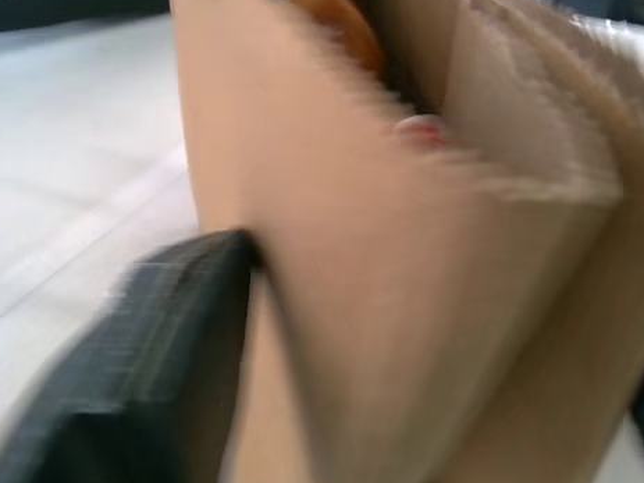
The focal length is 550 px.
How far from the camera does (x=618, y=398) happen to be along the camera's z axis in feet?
0.21

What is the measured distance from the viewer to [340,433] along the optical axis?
7.6 centimetres

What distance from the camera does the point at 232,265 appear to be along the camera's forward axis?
0.08 meters

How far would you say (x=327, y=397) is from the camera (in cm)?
7.9

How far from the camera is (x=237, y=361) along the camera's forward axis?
8.2 cm

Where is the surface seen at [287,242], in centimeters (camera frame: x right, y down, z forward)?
(-0.5, 0.0, 8.5)

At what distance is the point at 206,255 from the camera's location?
78 millimetres

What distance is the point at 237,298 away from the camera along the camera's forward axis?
0.271 ft

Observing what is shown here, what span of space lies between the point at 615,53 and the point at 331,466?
66mm

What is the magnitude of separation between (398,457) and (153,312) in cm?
3.5

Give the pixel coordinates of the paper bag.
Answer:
[370, 247]

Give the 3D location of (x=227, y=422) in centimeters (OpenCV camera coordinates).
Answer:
(-1.3, 2.4, 7.7)

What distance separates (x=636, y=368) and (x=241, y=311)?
5.4 centimetres

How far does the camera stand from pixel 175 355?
6.2 centimetres
